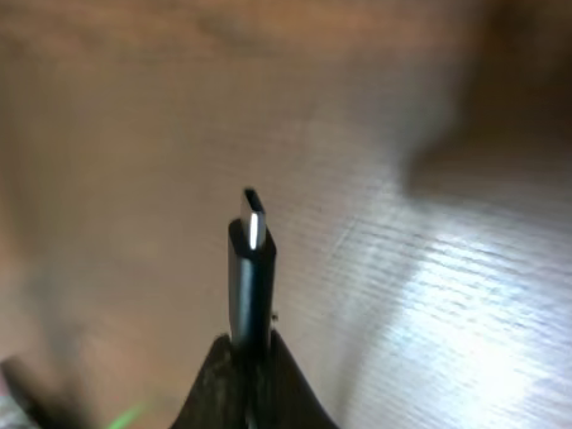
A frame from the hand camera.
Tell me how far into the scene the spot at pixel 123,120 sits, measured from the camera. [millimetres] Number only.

188

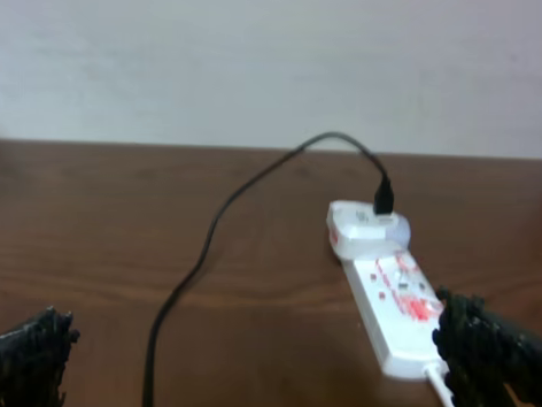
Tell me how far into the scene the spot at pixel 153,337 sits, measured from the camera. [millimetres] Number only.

286

